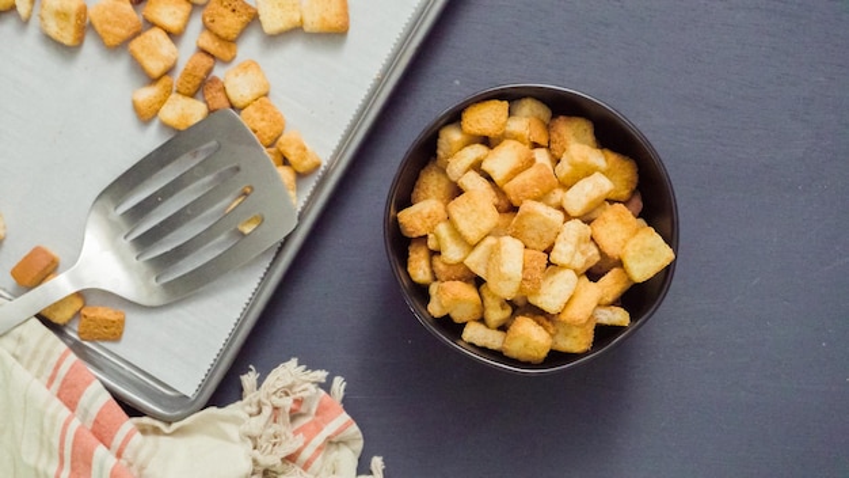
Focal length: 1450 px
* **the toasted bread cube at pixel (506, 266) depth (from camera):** 68.7cm
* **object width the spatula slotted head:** 7.1cm
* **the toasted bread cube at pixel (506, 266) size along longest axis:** 2.9cm
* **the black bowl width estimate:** 14.3cm
